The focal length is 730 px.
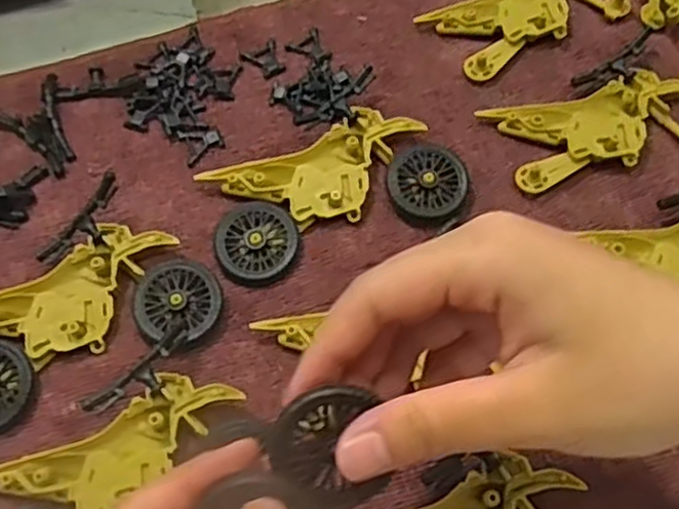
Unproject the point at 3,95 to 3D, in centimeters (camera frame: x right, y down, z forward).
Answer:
(-16.7, -7.9, 36.2)

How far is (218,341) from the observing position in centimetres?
31.1

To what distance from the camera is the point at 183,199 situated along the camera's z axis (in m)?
0.338

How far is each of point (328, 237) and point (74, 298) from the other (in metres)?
0.113

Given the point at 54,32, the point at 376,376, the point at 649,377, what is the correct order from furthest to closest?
the point at 54,32 > the point at 376,376 > the point at 649,377

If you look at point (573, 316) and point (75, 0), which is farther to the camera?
point (75, 0)

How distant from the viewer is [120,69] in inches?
14.36

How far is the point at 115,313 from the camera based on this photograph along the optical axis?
0.311 metres

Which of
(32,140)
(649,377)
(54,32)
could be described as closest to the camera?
(649,377)

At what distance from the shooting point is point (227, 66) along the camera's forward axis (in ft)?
1.208

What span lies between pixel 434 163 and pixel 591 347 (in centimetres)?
16.9

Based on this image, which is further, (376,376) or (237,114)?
(237,114)

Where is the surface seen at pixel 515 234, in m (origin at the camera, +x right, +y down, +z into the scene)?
(0.046, -0.005, 0.190)

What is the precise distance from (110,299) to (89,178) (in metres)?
0.065

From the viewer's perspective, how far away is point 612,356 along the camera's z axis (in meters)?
0.182

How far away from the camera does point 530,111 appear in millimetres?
352

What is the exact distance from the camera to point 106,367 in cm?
30.3

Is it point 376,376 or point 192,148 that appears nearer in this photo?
point 376,376

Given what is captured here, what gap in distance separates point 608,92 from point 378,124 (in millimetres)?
115

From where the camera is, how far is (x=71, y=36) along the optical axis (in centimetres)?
38.3

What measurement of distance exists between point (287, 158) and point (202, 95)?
5.9cm

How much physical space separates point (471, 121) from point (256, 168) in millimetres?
108

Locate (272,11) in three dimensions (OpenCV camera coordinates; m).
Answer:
(-0.036, -0.128, 0.385)
